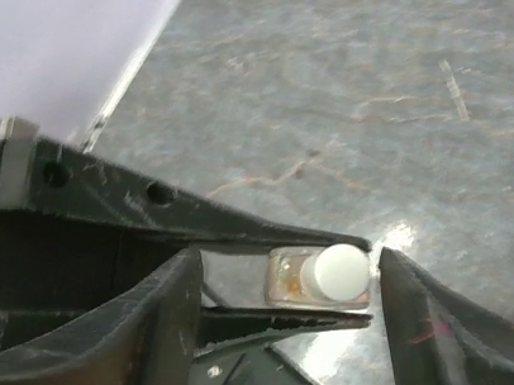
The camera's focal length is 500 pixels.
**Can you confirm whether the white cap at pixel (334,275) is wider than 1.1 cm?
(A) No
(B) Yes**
B

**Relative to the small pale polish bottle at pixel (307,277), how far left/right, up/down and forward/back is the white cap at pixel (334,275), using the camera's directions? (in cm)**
Right: 0.9 cm, up: 0.1 cm, back: 0.0 cm.

